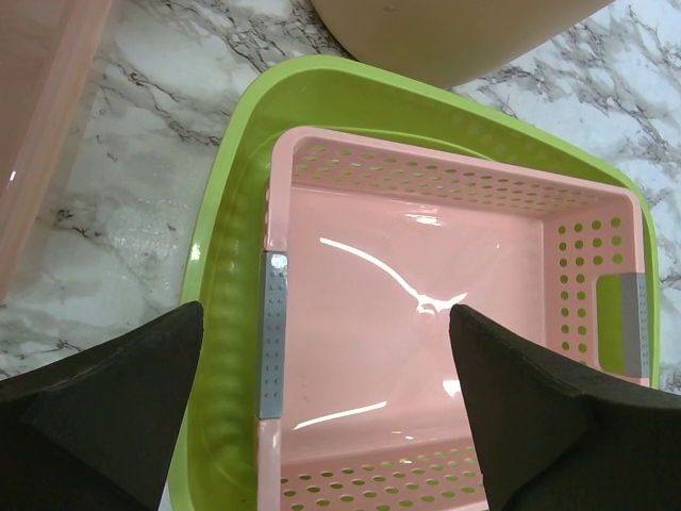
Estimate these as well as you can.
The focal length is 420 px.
Does this frame include the green tray? Return a boolean. Answer: true
Along the viewing direction, how far away is the point at x=411, y=383? Tell me briefly. Answer: Depth: 12.8 inches.
Locate the pink perforated basket and estimate the distance from the camera (inches). Answer: x=426, y=319, 13.2 inches
